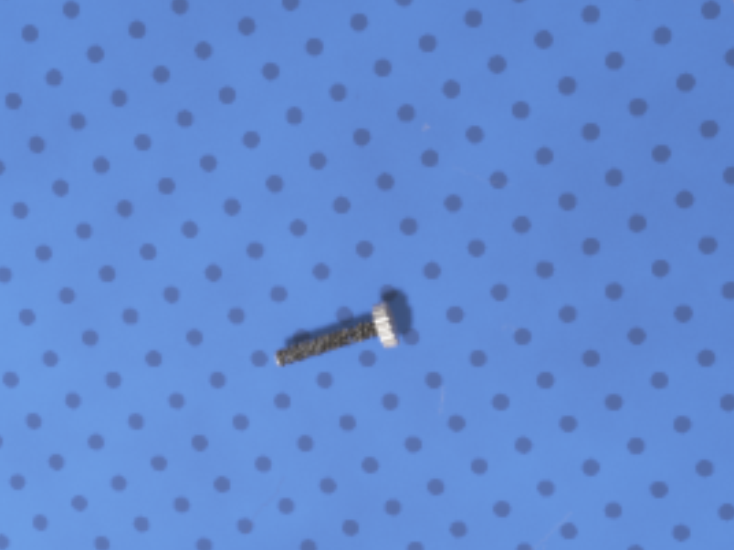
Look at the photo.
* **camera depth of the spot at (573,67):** 0.40 m
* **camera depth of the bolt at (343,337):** 0.40 m
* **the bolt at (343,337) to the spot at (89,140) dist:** 0.09 m
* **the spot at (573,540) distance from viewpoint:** 0.41 m
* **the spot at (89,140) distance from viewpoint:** 0.41 m
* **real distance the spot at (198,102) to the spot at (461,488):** 0.12 m
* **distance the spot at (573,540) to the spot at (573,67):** 0.12 m
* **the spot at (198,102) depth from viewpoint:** 0.41 m
